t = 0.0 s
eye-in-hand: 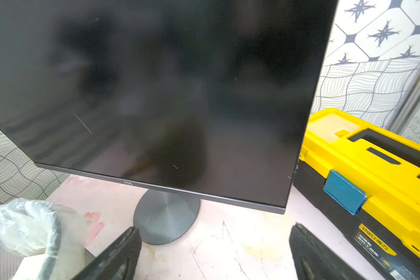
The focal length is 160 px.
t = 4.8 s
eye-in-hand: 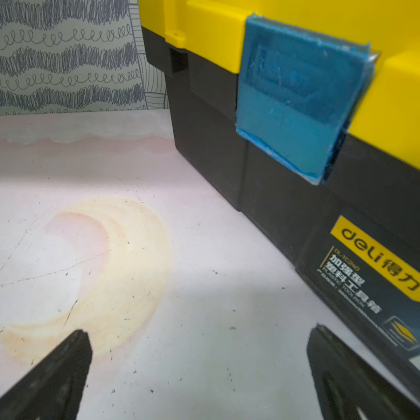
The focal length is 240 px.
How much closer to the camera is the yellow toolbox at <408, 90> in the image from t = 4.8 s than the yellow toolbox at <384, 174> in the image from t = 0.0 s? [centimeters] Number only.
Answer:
19.6
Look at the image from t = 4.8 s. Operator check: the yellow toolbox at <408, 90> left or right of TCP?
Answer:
right
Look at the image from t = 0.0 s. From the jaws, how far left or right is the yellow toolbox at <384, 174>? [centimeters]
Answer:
28.5 right
